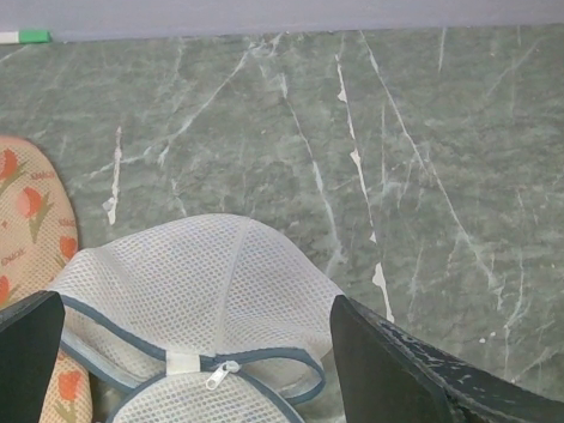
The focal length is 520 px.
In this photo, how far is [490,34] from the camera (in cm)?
59.4

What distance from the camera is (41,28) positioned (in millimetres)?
526

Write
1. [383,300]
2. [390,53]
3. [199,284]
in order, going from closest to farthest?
[199,284] → [383,300] → [390,53]

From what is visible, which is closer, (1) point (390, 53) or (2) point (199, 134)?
(2) point (199, 134)

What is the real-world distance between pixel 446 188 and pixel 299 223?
139 millimetres

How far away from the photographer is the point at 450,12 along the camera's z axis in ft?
1.910

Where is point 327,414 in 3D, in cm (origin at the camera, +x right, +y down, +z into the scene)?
(3.3, 14.9, 37.8)

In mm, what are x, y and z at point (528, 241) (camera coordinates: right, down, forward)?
(209, 27, 470)

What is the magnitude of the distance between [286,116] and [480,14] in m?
0.250

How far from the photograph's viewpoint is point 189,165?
1.547 ft

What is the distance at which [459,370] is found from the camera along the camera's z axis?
9.4 cm

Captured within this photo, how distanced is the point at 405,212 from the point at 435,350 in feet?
1.236

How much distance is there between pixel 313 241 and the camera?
1.468ft

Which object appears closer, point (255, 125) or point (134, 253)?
point (134, 253)

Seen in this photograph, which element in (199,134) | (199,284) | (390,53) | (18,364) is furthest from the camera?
(390,53)

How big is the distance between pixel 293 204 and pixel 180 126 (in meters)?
0.134

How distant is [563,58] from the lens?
58.5 cm

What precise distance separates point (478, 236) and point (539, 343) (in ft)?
0.320

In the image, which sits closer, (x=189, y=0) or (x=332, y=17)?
(x=189, y=0)

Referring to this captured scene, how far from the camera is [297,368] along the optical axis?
35.3cm

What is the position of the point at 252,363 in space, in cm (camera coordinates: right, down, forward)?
(-2.1, 10.5, 35.1)

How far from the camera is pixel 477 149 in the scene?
0.514 m

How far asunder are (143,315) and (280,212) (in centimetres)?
15.9
